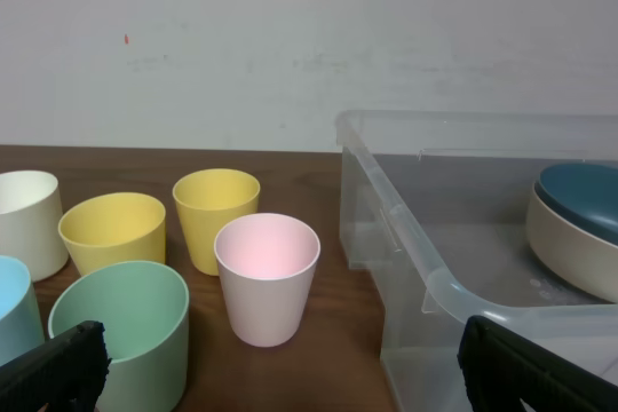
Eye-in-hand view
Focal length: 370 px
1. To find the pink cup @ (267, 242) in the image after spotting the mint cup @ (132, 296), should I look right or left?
Right.
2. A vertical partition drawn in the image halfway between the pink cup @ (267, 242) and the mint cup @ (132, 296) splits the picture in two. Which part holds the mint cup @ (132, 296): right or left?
Left.
